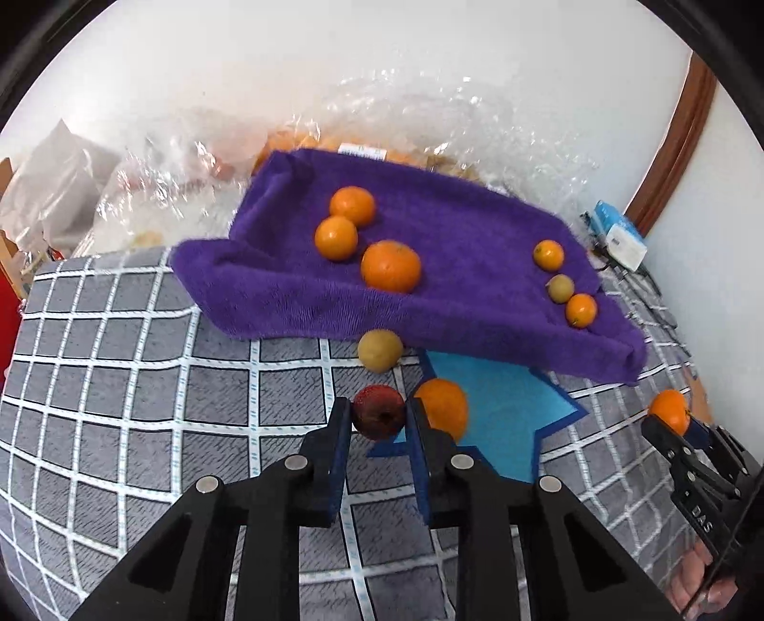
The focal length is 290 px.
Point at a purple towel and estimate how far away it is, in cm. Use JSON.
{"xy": [459, 282], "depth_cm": 22.8}
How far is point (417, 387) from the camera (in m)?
0.173
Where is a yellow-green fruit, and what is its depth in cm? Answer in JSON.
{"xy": [380, 350], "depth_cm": 16.1}
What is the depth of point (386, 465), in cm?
14.1
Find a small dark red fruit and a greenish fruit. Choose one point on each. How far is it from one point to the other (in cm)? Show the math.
Small dark red fruit: at (378, 411), depth ≈ 10.8 cm
Greenish fruit: at (560, 287), depth ≈ 23.3 cm
Offset in the image plane ≈ 18.4 cm
Depth offset = 23.3 - 10.8 = 12.5 cm
Straight-line distance = √(offset in the image plane² + depth offset²) = √(18.4² + 12.5²) = 22.2 cm
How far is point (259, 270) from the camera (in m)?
0.149
